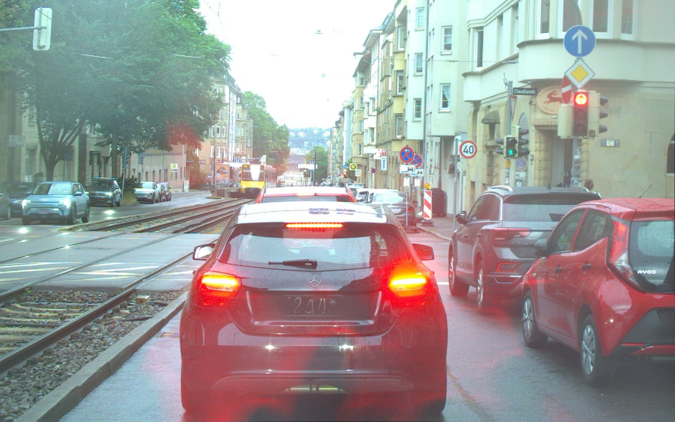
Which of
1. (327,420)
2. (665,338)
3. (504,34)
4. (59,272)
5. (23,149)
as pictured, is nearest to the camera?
(327,420)

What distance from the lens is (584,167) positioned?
128 feet

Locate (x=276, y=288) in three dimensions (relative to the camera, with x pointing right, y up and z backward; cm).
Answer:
(-37, -52, -763)

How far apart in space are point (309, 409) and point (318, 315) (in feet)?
2.81

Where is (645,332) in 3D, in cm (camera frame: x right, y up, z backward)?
(231, -93, -896)

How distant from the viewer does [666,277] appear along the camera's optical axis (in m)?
9.06

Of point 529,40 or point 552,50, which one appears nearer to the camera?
point 552,50

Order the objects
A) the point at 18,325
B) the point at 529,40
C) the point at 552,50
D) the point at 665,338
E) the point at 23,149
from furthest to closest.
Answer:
the point at 23,149
the point at 529,40
the point at 552,50
the point at 18,325
the point at 665,338

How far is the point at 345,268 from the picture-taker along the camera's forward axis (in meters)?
7.63

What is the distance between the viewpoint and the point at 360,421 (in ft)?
24.6

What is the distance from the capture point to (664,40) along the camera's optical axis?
34.3m

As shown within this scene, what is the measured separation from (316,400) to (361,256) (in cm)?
109

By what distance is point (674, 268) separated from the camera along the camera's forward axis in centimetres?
911

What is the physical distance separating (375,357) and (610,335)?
2.37 m

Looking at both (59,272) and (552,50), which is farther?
(552,50)

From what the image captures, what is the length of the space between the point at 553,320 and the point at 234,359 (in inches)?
166

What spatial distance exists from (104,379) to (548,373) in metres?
3.67

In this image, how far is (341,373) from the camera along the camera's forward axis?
7.48 meters

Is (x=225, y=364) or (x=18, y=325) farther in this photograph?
(x=18, y=325)

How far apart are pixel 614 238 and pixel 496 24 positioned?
39.2 metres

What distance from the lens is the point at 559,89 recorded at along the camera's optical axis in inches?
1364

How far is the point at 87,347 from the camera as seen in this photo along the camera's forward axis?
11428 millimetres

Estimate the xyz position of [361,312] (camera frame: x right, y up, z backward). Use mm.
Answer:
(167, -658, -7558)
